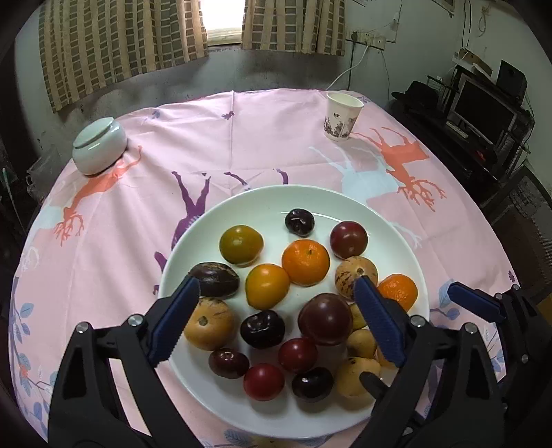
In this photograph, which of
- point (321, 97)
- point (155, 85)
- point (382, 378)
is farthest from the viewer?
point (155, 85)

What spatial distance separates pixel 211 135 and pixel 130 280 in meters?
0.304

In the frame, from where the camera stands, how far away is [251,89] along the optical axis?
3.008 ft

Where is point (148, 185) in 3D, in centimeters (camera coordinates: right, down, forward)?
(-20.4, -5.4, 29.4)

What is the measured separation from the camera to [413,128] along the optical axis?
88.7 cm

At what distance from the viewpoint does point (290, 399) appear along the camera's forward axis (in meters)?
0.130

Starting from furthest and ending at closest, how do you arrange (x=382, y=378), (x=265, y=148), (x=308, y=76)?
(x=308, y=76) > (x=265, y=148) > (x=382, y=378)

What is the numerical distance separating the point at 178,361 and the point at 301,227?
176 millimetres

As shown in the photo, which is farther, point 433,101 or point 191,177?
point 433,101

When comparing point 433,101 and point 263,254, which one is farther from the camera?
point 433,101

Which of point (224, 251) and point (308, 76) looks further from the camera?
point (308, 76)

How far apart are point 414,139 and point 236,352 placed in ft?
1.719

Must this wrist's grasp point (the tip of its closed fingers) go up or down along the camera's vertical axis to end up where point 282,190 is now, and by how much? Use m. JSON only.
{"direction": "up", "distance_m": 0.068}

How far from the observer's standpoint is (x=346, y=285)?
0.173 metres

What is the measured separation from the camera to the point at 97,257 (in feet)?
0.680

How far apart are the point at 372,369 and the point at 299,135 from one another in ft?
1.259

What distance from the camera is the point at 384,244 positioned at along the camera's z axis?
217mm

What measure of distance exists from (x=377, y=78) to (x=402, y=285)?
1251 mm

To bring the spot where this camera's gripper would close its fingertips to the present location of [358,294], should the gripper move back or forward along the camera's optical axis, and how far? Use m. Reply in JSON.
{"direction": "back", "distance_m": 0.025}

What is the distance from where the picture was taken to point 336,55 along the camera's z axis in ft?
2.385

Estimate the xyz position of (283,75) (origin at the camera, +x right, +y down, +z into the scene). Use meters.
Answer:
(0.038, -0.715, 0.890)

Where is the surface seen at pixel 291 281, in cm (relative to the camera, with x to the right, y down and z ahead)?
(1.4, 5.9, 19.4)

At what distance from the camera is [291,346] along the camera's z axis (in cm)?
14.1

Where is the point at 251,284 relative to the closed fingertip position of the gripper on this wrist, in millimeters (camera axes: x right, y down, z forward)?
(-20, 20, 39)

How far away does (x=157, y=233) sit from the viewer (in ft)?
0.773

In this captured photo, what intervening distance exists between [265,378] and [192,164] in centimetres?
31.5

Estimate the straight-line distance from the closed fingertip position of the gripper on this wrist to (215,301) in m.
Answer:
0.064
